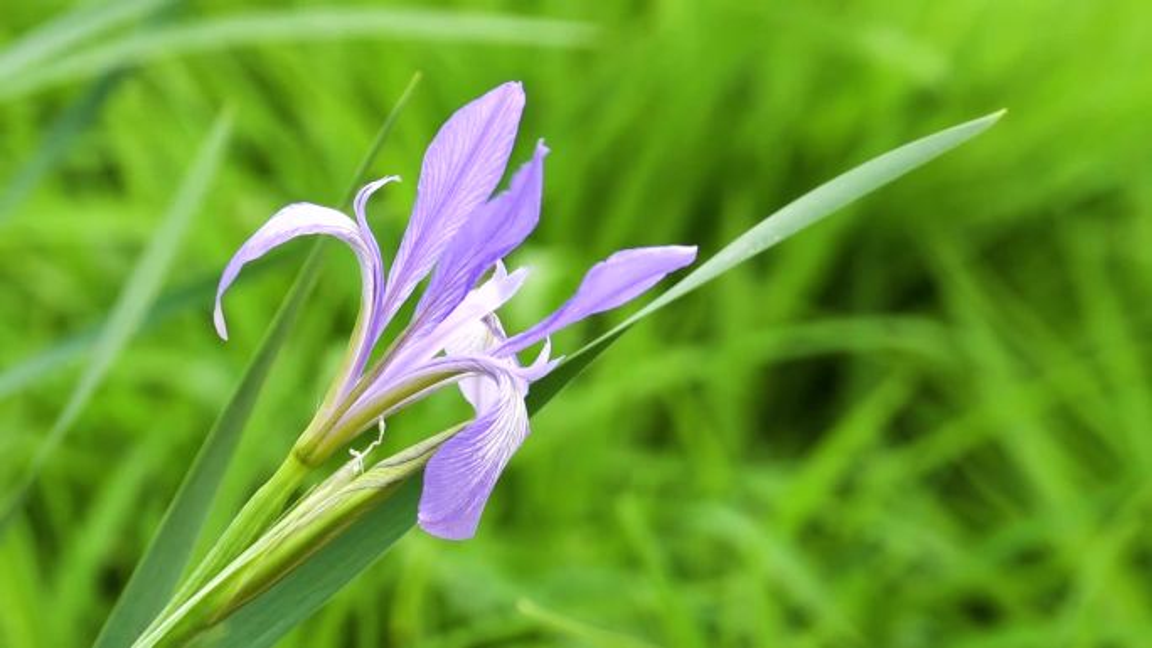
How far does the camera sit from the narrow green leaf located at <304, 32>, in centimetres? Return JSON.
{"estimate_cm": 50.0}
